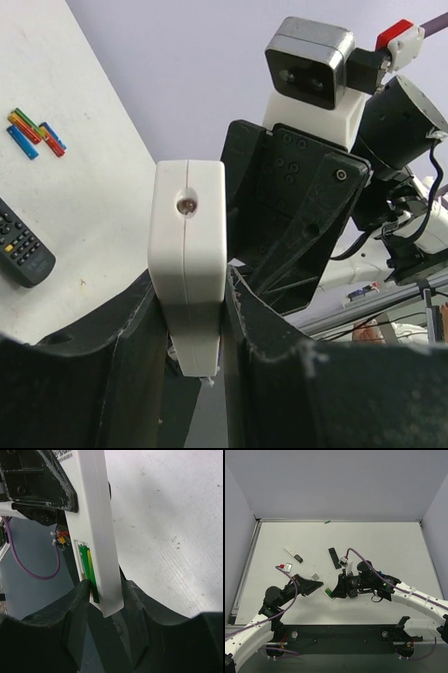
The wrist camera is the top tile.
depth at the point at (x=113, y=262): 0.491 meters
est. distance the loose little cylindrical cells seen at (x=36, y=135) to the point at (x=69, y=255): 0.156 meters
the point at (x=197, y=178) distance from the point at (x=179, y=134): 0.730 meters
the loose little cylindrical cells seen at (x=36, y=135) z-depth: 0.440 meters
